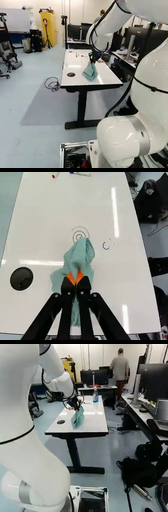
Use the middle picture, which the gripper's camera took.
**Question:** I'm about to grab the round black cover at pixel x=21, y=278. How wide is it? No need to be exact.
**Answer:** 0.09 m

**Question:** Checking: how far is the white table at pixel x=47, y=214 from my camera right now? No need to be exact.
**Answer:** 0.39 m

